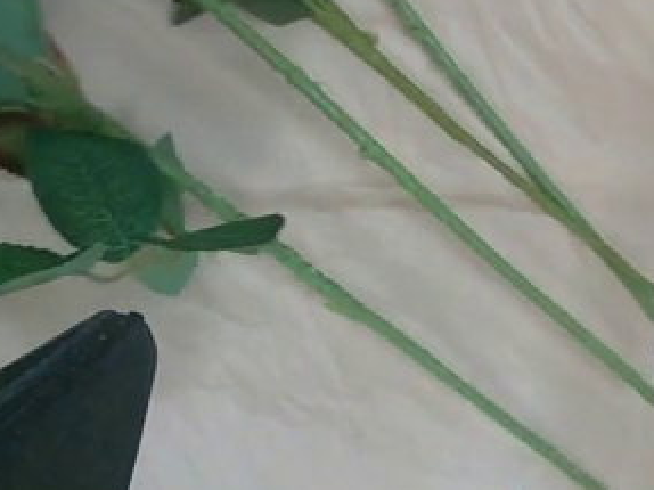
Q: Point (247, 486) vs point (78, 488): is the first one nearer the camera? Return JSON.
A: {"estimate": false}
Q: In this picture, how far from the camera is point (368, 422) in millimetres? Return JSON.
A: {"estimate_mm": 310}
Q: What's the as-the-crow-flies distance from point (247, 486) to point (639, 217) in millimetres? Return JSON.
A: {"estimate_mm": 202}
